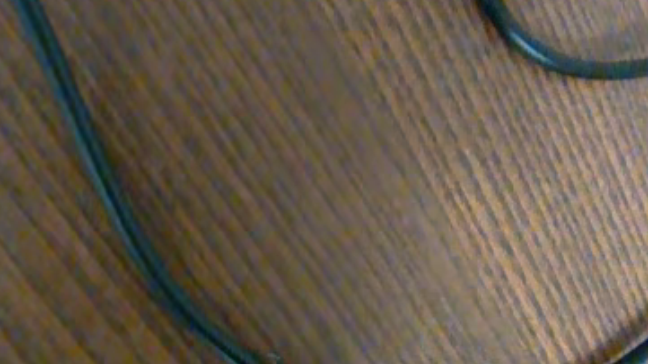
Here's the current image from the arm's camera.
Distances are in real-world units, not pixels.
The segment joining point (435,363) and point (573,291) has a length of 3.4 cm.
The depth of point (404,169) is 10.7 cm.
The real-world distance between point (227,26) and point (559,192) is approximately 7.3 cm.
Of point (573,291) and point (171,34), the one nearer the lens is point (171,34).
Point (227,26) lies at roughly 9.5 cm from the camera.
